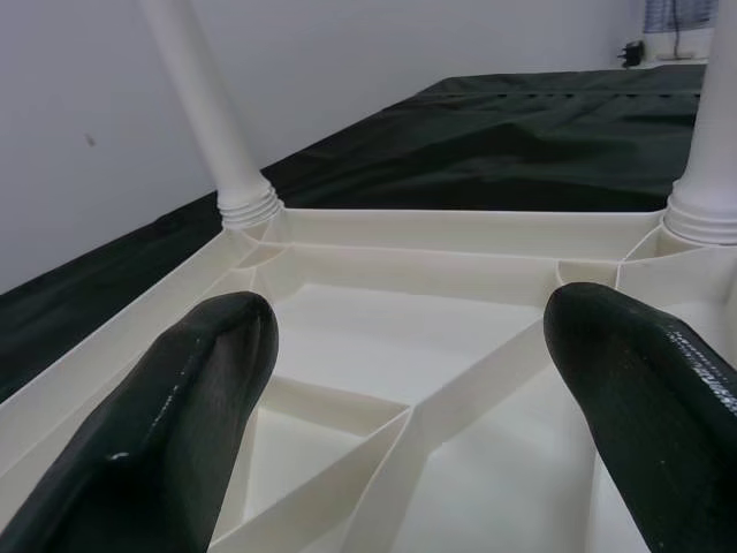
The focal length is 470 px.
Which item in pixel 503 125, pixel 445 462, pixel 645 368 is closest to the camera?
pixel 645 368

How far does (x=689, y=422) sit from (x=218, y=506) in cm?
7.1

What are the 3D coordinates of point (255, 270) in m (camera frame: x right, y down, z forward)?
(-0.082, -0.005, 0.318)

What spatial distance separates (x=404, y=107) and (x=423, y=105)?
0.031m

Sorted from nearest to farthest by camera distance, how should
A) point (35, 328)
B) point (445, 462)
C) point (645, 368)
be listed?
point (645, 368) → point (445, 462) → point (35, 328)

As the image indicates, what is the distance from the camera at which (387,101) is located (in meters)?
0.775

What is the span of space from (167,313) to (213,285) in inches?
1.78

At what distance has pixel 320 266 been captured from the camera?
0.328 meters

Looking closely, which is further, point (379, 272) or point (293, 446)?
point (379, 272)

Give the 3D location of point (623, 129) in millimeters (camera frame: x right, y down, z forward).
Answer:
(243, -145, 452)

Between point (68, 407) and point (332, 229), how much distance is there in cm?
20.6

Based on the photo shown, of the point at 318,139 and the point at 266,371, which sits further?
the point at 318,139

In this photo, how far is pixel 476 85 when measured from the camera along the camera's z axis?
0.773 m

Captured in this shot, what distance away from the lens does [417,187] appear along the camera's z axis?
1.451ft

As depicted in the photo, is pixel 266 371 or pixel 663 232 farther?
pixel 663 232

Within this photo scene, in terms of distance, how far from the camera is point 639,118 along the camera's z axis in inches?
18.75

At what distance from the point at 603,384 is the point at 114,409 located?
0.077 meters

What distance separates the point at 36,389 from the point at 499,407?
0.780 ft

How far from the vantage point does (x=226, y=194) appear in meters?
0.401

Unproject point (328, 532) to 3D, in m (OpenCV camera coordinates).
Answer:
(-0.017, 0.092, 0.167)

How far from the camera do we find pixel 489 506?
166 millimetres

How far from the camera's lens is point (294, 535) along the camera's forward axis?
6.45 inches

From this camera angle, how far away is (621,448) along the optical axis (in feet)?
0.250
